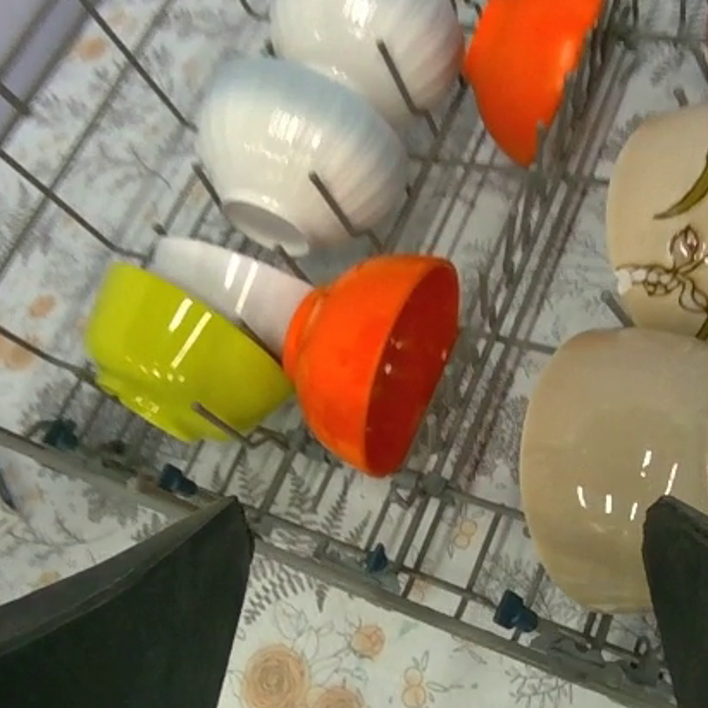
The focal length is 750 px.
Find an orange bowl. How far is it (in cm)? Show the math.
Pixel: (378, 322)
Edges: (324, 445), (407, 255)
Size in the image = √((407 - 324)² + (445 - 255)²) = 207 px
Actual size ≈ 9.4 cm
Distance from the camera = focal length · actual size / size in the image = 750 · 9.4 / 207 = 34.1 cm
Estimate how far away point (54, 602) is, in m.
0.092
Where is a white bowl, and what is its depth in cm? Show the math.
Pixel: (286, 124)
Edges: (201, 114), (393, 210)
Size in the image = √((393 - 201)² + (210 - 114)²) = 215 px
Actual size ≈ 11.0 cm
Distance from the camera = focal length · actual size / size in the image = 750 · 11.0 / 215 = 38.4 cm
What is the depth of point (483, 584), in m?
0.392
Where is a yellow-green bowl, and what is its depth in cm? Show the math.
Pixel: (174, 357)
Edges: (95, 307), (260, 420)
Size in the image = √((260 - 95)² + (420 - 307)²) = 200 px
Actual size ≈ 9.4 cm
Distance from the camera = focal length · actual size / size in the image = 750 · 9.4 / 200 = 35.2 cm
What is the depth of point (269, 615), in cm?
41.9
